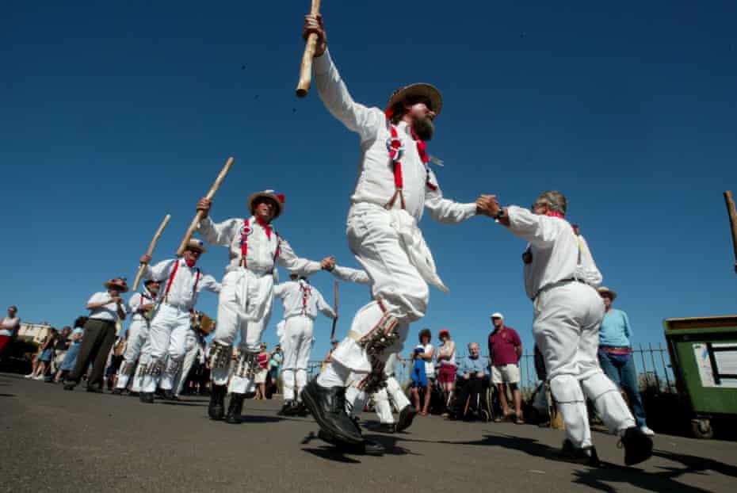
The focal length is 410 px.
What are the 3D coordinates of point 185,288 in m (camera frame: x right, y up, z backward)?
(-3.25, -0.74, -7.38)

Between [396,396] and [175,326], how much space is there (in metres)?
4.79

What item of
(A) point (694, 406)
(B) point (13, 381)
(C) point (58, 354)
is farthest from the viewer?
(C) point (58, 354)

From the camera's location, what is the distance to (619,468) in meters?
2.92

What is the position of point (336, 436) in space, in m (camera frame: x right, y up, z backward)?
(-0.17, -1.03, -2.25)

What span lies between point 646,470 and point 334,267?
3.42m

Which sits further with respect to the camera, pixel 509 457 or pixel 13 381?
pixel 13 381

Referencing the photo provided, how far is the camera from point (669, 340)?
4766 mm

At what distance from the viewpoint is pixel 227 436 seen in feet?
9.01

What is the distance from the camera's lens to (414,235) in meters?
2.83

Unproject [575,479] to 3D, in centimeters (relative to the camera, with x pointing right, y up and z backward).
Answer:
(115, -130, -230)

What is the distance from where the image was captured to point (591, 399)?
3.03m

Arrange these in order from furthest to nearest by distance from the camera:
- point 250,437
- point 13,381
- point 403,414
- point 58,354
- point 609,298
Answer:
point 58,354 → point 13,381 → point 609,298 → point 403,414 → point 250,437

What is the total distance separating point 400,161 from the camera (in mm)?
3031

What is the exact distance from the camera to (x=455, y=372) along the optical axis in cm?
966

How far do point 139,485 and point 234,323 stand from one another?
9.29ft

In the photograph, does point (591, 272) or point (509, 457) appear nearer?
point (509, 457)

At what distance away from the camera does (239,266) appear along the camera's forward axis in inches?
169

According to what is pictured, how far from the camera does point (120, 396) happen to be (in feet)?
22.6

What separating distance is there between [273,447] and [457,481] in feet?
3.55

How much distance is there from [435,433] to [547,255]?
241 cm

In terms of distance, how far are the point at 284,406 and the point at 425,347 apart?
14.6 feet

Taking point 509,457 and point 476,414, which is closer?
point 509,457
